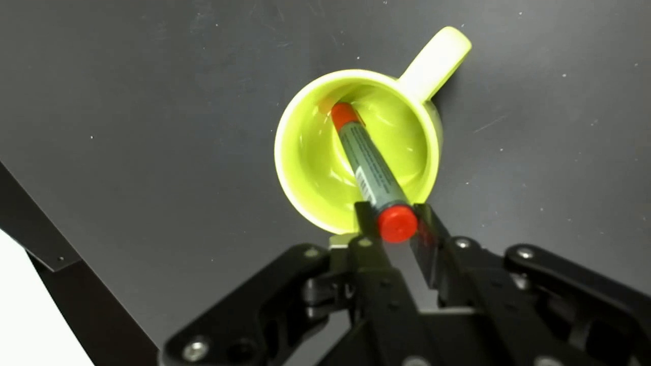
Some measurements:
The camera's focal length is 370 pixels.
Operator: Tell me the distance from the viewpoint to the spot at x=581, y=192.
Robot: 247 mm
Operator: Need depth of the marker from the camera.
Robot: 183 mm
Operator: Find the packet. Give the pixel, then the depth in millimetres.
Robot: not in the image
Operator: Give the pixel coordinates of a mug.
Robot: x=283, y=157
